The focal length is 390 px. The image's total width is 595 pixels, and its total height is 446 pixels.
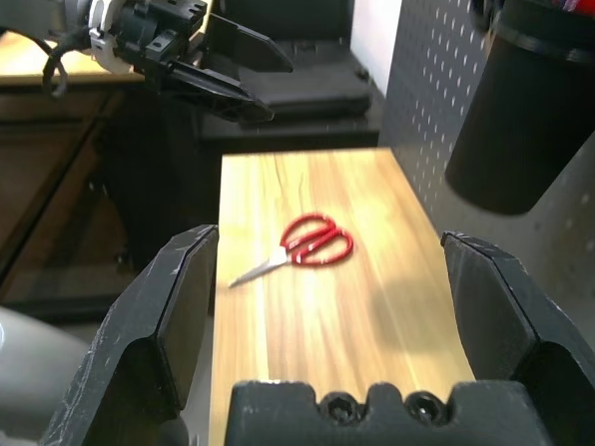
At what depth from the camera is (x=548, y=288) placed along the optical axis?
0.331 meters

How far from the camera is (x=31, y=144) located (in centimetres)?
185.4

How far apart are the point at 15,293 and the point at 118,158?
2.122ft

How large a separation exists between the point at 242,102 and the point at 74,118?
2.172 meters

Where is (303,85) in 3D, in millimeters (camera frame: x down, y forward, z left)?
(-363, 1037, -16)

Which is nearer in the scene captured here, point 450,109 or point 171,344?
point 171,344

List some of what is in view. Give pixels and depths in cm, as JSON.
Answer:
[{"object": "black cup", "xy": [529, 111], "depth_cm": 20.4}]

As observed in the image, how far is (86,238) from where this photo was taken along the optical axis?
138.8 centimetres

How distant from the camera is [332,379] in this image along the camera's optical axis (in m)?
0.372

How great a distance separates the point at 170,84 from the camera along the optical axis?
0.891 ft

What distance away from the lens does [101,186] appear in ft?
3.396

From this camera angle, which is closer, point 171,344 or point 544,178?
point 171,344

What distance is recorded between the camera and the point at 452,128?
475 mm

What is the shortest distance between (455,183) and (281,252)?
272 millimetres

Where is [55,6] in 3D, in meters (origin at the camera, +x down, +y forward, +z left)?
(-0.141, 0.254, 0.158)

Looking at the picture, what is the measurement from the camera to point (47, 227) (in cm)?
142.1

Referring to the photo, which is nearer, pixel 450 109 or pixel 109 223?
pixel 450 109

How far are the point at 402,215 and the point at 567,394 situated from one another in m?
0.503
